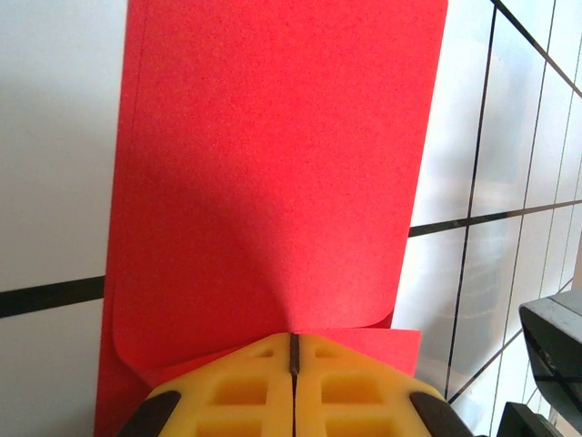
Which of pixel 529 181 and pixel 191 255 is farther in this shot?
pixel 529 181

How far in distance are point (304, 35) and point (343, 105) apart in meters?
0.021

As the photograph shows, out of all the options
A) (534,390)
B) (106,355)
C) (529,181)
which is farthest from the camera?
(534,390)

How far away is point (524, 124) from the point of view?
0.706 ft

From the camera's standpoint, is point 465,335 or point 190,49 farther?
point 465,335

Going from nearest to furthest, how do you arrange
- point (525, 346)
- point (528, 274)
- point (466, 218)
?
point (466, 218) → point (528, 274) → point (525, 346)

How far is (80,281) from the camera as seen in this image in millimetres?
59

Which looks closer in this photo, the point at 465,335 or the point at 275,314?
the point at 275,314

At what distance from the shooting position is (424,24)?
11.4cm

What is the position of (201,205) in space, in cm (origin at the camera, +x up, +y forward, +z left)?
(0.3, 7.2, 1.7)

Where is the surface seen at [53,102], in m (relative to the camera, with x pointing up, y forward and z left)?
(0.017, 0.053, 0.035)

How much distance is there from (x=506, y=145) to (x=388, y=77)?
0.131 meters

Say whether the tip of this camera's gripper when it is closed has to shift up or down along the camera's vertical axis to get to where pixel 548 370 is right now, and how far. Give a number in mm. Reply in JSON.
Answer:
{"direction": "down", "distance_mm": 21}

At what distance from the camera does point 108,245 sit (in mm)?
61

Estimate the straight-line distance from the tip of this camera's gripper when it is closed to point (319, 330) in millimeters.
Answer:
11

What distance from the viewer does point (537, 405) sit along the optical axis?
403mm

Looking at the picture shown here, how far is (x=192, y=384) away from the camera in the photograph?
0.217 ft

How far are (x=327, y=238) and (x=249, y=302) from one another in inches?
1.12

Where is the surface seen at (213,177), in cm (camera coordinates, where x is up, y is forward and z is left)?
(0.9, 7.2, 1.5)

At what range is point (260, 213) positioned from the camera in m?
0.082

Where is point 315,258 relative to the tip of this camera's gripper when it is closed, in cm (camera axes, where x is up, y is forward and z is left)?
(2.4, 0.2, -0.5)

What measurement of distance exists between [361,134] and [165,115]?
0.057 metres

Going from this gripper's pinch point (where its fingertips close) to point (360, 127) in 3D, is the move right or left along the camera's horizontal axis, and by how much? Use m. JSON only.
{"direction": "right", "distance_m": 0.019}

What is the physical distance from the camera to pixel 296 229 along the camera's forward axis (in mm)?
90

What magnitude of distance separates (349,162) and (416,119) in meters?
0.038

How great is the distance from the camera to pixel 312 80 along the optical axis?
8.6cm
